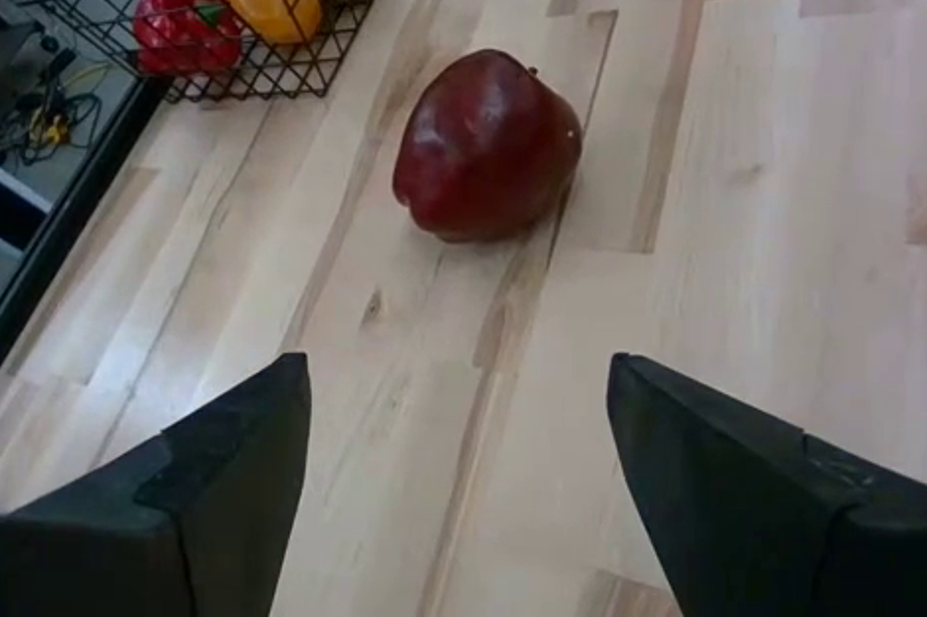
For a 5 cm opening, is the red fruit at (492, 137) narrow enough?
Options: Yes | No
No
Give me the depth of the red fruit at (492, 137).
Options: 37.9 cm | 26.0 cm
26.0 cm
